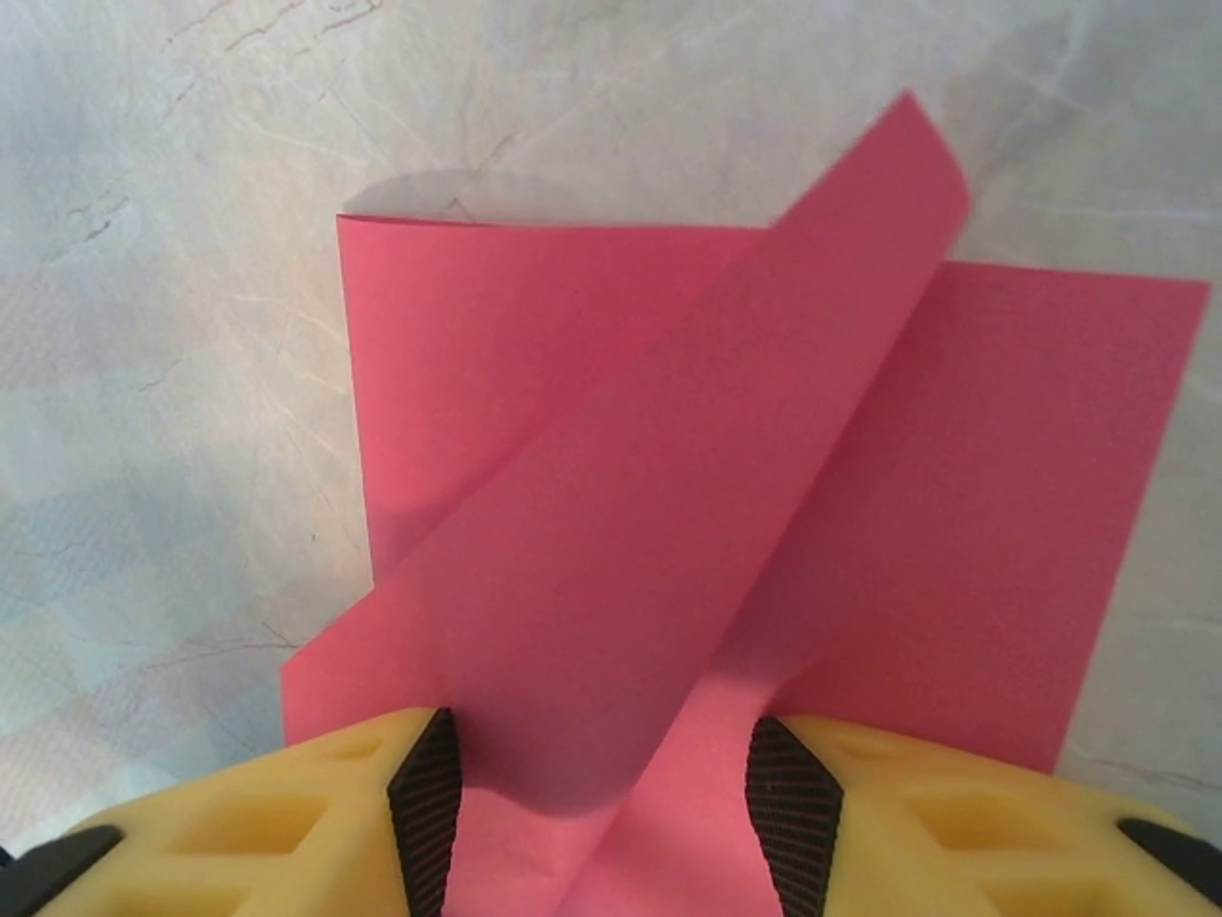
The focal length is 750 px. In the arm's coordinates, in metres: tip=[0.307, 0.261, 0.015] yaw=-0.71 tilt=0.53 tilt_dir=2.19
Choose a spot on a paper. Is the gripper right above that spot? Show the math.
Paper: at (676, 501)
Spot straight below the gripper: (613, 744)
Offset right in the image ~ 0.008 m
Offset up in the image ~ 0.034 m
Image right, in the arm's axes = (cos(yaw), sin(yaw)) = (cos(-0.71), sin(-0.71)) = (0.758, -0.652)
Image up, in the arm's axes = (-sin(yaw), cos(yaw)) = (0.652, 0.758)
Move = offset right * image right + offset up * image up = 0.008 * (0.758, -0.652) + 0.034 * (0.652, 0.758) = (0.028, 0.021) m
Goal = tip + move = (0.307, 0.261) + (0.028, 0.021) = (0.335, 0.282) m
Distance to move = sqrt(0.028**2 + 0.021**2) = 0.035 m
Lined up (within 0.02 m)? 0.035 >= 0.02, so no
